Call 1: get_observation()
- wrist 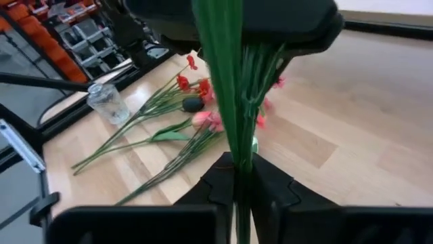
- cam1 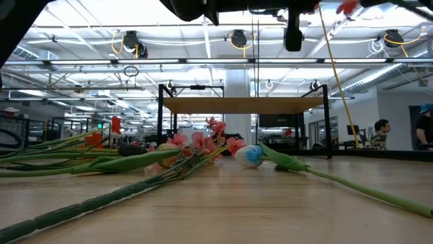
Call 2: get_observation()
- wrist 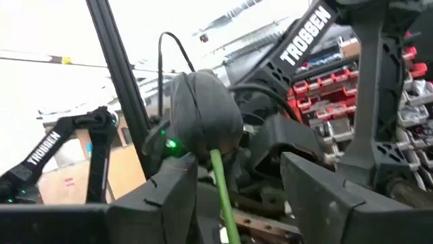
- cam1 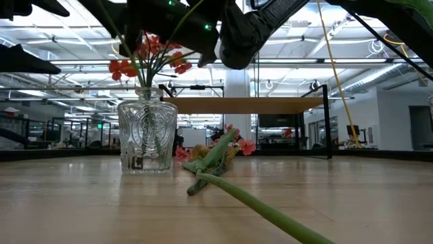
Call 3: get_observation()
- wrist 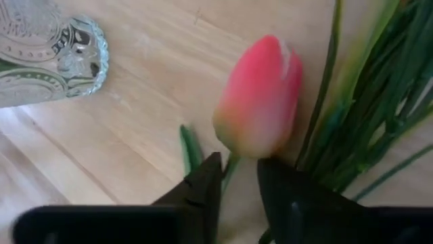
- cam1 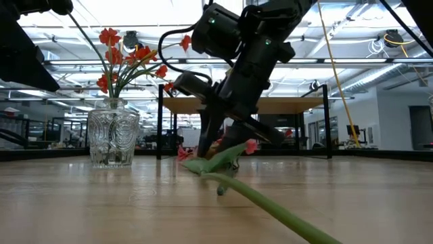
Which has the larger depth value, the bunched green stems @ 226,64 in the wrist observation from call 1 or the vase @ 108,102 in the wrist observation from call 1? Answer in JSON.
{"answer": "vase"}
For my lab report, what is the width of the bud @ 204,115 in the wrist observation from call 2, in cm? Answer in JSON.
{"answer_cm": 3.8}
